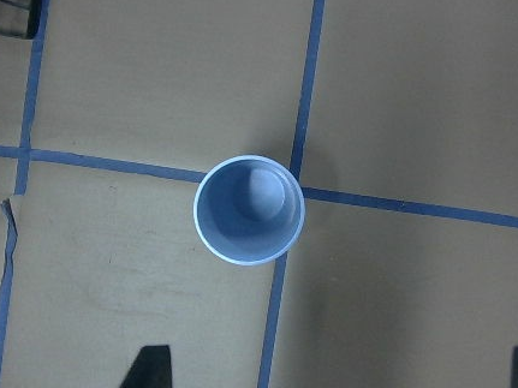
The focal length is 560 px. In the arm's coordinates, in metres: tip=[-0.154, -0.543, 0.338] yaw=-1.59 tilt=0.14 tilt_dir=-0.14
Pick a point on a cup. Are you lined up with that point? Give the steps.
Cup: at (249, 200)
Going straight down, the gripper lands at: (306, 232)
Gap right in the image ≈ -0.051 m
Gap up in the image ≈ 0.031 m
Image right, in the arm's axes = (cos(yaw), sin(yaw)) = (cos(-1.59), sin(-1.59)) = (-0.019, -1.000)
Image up, in the arm's axes = (-sin(yaw), cos(yaw)) = (1.000, -0.019)
Move = gap right × image right + gap up × image up = -0.051 × (-0.019, -1.000) + 0.031 × (1.000, -0.019) = (0.032, 0.050) m
New position = tip + move = (-0.154, -0.543) + (0.032, 0.050) = (-0.122, -0.493) m
Length of the move = √(0.032² + 0.050²) = 0.059 m
Lined up (within 0.02 m)? 0.059 ≥ 0.02, so no
